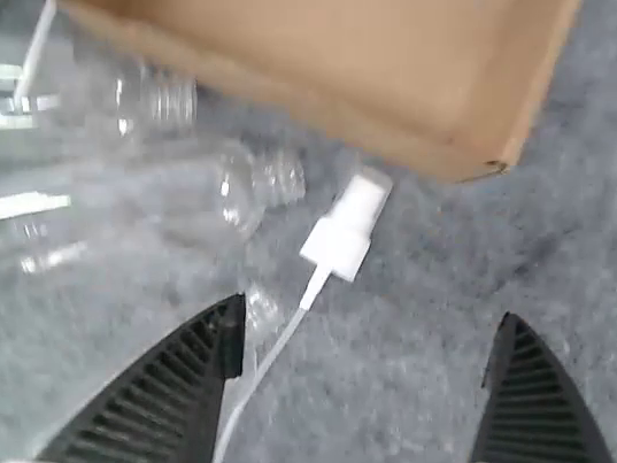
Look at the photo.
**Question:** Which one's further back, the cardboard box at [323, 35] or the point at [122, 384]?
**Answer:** The cardboard box at [323, 35] lies farther out.

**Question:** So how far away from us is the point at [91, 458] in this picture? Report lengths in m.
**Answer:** Roughly 0.080 m.

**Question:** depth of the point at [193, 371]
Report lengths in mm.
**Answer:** 105 mm.

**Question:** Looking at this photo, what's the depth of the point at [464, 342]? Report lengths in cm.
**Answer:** 21.5 cm, roughly.

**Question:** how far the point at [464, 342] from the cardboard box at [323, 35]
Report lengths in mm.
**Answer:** It comes to 141 mm.

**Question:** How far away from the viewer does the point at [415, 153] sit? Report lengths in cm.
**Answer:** About 18.4 cm.

